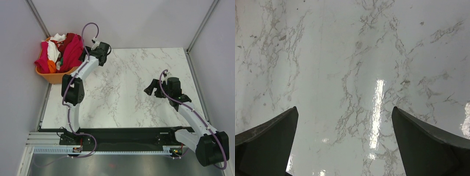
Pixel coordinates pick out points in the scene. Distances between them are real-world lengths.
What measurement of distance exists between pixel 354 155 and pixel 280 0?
1.186 ft

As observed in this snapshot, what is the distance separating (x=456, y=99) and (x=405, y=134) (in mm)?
129

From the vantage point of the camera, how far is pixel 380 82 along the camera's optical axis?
259 millimetres

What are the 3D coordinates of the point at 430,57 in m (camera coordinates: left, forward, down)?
(-0.102, 0.224, -0.040)

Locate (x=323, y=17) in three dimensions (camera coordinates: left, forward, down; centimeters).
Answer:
(5.3, 31.0, -13.0)

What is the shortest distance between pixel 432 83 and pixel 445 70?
0.022m

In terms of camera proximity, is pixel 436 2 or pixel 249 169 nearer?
pixel 249 169

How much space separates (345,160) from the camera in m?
0.292

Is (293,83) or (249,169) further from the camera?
(293,83)

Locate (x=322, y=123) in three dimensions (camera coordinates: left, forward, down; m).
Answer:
(0.056, 0.317, 0.066)

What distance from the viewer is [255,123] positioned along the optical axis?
0.431m

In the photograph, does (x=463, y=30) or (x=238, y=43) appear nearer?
(x=463, y=30)

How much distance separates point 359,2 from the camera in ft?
0.899

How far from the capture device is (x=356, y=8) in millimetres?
277

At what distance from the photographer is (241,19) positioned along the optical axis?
1.490 feet

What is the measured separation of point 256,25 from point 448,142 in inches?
18.97

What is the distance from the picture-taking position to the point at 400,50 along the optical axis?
243 mm

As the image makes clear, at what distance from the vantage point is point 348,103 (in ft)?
0.943

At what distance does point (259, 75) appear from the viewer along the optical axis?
0.417 meters

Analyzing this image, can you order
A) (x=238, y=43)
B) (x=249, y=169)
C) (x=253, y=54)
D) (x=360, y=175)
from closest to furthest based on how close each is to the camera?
1. (x=249, y=169)
2. (x=360, y=175)
3. (x=253, y=54)
4. (x=238, y=43)

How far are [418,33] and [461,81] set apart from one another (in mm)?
82

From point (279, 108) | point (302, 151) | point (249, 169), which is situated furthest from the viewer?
point (279, 108)

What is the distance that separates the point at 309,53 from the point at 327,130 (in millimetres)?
151
